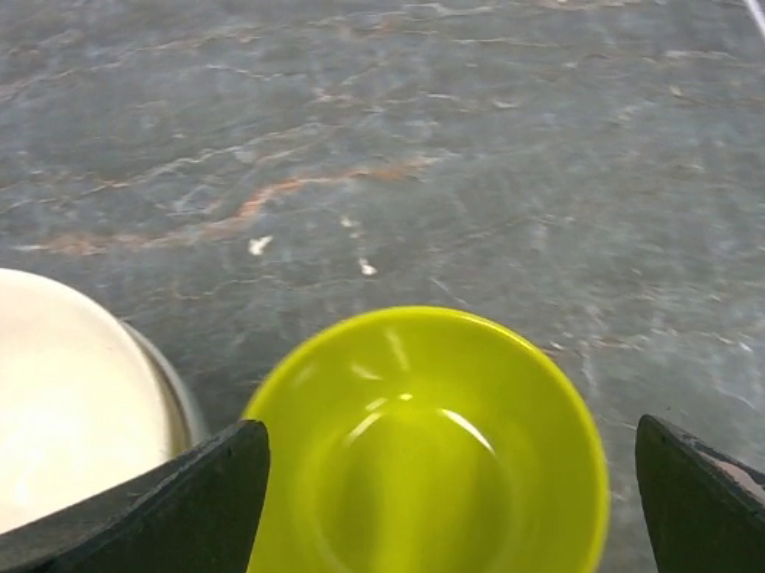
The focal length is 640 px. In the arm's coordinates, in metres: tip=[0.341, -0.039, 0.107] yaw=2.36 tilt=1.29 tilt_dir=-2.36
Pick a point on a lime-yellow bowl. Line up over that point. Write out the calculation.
Lime-yellow bowl: pixel (432, 531)
Spot straight below the gripper: (442, 502)
Error right in the image ~ -0.004 m
Error up in the image ~ -0.009 m
Image right, in the arm's axes = (cos(yaw), sin(yaw)) = (cos(2.36), sin(2.36)) = (-0.710, 0.704)
Image up, in the arm's axes = (-sin(yaw), cos(yaw)) = (-0.704, -0.710)
Move = error right * image right + error up * image up = -0.004 * (-0.710, 0.704) + (-0.009) * (-0.704, -0.710) = (0.009, 0.004) m
Target = tip + move = (0.341, -0.039) + (0.009, 0.004) = (0.350, -0.035) m
Distance to move = sqrt(0.009**2 + 0.004**2) = 0.010 m
Lined up before the move (within 0.02 m)? 0.010 < 0.02, so yes
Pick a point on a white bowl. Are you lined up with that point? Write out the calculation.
White bowl: pixel (3, 411)
Spot straight below the gripper: (442, 502)
Error right in the image ~ -0.135 m
Error up in the image ~ 0.020 m
Image right, in the arm's axes = (cos(yaw), sin(yaw)) = (cos(2.36), sin(2.36)) = (-0.710, 0.704)
Image up, in the arm's axes = (-sin(yaw), cos(yaw)) = (-0.704, -0.710)
Move = error right * image right + error up * image up = -0.135 * (-0.710, 0.704) + 0.020 * (-0.704, -0.710) = (0.082, -0.109) m
Target = tip + move = (0.341, -0.039) + (0.082, -0.109) = (0.423, -0.148) m
Distance to move = sqrt(0.082**2 + (-0.109)**2) = 0.136 m
Lined up (within 0.02 m)? 0.136 >= 0.02, so no
